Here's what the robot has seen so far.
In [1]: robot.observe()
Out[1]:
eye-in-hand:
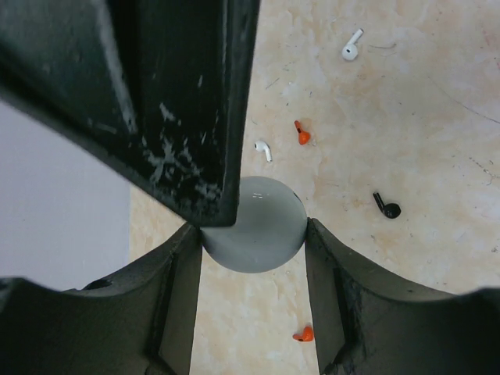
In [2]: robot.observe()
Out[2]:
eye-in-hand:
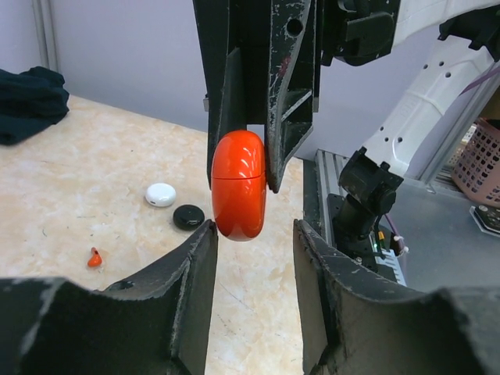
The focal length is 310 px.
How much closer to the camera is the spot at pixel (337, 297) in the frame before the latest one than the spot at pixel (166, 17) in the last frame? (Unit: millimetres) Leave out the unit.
597

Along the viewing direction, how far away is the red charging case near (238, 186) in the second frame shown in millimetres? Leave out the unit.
115

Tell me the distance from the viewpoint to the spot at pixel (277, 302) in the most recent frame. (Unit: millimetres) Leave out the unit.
406

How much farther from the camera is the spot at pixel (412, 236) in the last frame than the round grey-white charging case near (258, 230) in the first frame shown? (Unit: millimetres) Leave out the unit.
472

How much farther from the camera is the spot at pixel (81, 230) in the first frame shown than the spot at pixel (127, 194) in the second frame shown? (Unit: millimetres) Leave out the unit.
82

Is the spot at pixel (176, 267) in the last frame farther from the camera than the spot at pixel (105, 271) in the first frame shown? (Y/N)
N

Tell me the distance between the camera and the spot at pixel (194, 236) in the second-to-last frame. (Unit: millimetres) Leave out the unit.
124

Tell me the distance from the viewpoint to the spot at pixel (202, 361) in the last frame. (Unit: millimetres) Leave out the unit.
108

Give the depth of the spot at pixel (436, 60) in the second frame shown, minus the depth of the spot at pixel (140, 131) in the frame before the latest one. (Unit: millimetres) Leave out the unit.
350

